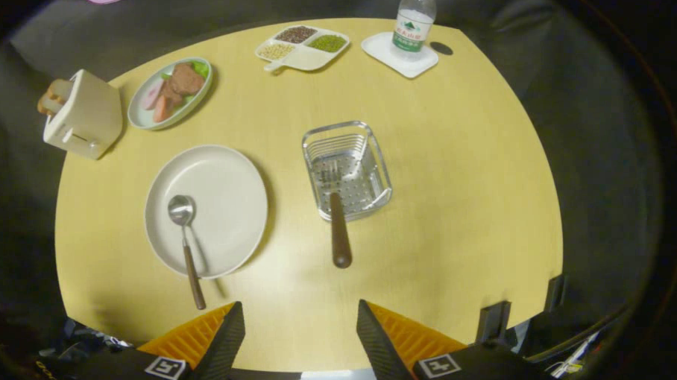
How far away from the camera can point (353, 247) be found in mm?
310

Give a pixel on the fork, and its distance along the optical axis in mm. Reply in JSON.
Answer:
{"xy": [336, 217], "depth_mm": 204}

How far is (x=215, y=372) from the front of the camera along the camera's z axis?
0.064 m

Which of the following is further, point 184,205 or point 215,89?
point 215,89

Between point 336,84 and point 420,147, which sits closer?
point 420,147

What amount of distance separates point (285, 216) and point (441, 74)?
434 millimetres

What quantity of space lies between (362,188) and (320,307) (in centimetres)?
19.1

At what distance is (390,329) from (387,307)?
21.0 centimetres

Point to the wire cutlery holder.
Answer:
(372, 157)

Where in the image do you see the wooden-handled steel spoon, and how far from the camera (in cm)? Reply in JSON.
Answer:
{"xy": [187, 247], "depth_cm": 28.1}

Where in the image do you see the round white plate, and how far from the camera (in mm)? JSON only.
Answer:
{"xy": [227, 187], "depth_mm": 333}

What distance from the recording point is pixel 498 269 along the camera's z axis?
298mm

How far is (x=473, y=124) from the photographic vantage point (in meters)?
0.379

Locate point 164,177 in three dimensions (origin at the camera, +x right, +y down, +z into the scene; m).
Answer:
(-0.276, -0.030, 0.320)

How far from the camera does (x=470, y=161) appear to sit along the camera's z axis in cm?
35.5

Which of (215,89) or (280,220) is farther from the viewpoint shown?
(215,89)

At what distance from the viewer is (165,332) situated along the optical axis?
10.15 inches

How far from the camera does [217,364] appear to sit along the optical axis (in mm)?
68

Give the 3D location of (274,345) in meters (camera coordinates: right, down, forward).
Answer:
(-0.082, 0.245, 0.263)

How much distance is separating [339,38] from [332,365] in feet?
2.215

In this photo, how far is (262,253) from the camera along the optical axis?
0.307 m
